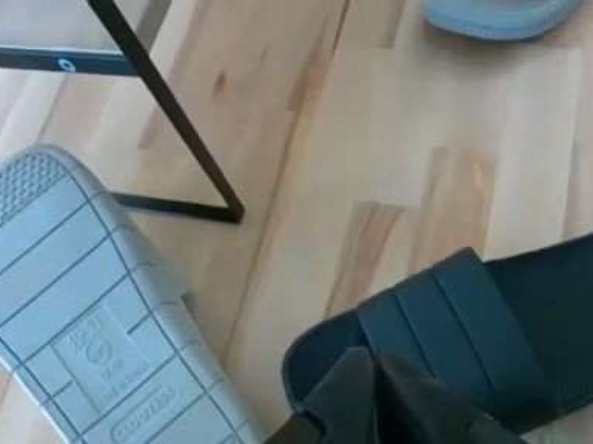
Setting something down next to the light grey slide near (70,292) but not between the black slide near (542,326) and the light grey slide near (70,292), which side of the light grey slide near (70,292) should it go, left or right?
a. left b. right
a. left
Spin the picture a full turn in its own plane. Which side of the light grey slide near (70,292) is the black slide near (542,326) on then, left or right?
a. right b. left
a. right
